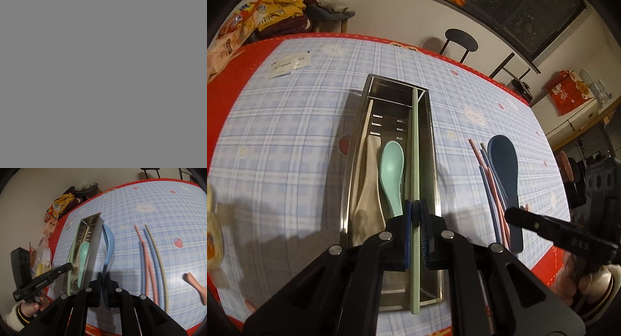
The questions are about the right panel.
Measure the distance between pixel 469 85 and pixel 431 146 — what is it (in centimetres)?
32.9

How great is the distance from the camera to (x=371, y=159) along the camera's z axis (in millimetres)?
165

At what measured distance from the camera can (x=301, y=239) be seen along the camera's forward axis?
0.12 m

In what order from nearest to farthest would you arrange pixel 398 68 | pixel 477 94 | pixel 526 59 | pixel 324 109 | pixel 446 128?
pixel 324 109 → pixel 446 128 → pixel 398 68 → pixel 477 94 → pixel 526 59

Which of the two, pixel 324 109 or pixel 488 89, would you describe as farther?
pixel 488 89

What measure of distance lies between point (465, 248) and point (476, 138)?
267 millimetres

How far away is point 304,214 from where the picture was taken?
0.442 feet

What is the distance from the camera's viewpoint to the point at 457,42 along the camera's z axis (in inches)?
31.60

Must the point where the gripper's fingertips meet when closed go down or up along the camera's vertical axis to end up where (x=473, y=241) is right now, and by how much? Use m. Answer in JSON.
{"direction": "down", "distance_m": 0.075}

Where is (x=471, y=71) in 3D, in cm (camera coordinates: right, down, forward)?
(19.8, -32.9, 45.8)

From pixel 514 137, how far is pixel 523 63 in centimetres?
145.7

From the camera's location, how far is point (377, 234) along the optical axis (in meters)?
0.08

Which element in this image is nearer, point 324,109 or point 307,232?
point 307,232

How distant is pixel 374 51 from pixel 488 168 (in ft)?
1.18

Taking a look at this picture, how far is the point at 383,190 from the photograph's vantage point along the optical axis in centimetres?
16.2

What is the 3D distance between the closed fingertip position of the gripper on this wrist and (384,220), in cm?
4.0

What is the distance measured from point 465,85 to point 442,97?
0.443 ft

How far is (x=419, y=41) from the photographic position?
93.1cm

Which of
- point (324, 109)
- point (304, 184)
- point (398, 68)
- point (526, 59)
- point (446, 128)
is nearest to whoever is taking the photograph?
point (304, 184)

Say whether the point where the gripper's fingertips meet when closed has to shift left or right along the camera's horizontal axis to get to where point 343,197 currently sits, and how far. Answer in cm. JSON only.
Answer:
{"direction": "left", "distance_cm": 5.9}

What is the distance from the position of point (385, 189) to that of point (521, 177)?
0.33m

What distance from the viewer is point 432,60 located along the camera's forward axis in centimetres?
37.6

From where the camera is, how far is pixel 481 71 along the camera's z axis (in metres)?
1.24

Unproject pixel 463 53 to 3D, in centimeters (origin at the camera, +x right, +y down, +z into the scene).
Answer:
(40.7, -92.3, 102.2)

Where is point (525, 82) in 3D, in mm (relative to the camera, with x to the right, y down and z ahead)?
(1289, -972, 1319)

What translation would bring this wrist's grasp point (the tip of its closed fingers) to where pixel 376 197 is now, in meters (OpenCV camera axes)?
(-0.038, -0.003, 0.026)

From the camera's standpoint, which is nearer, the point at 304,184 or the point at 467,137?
the point at 304,184
